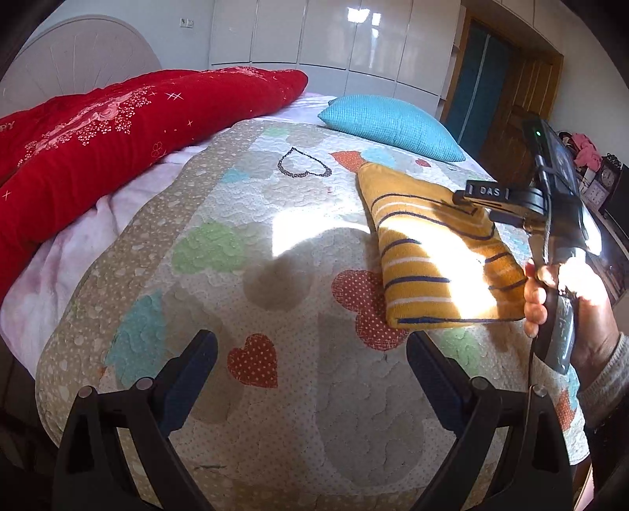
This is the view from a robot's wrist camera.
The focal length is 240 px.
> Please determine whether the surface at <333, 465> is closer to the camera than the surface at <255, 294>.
Yes.
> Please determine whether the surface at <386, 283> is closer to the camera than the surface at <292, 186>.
Yes.
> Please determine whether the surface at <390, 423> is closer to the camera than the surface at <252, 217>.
Yes.
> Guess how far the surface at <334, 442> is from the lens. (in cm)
13.6
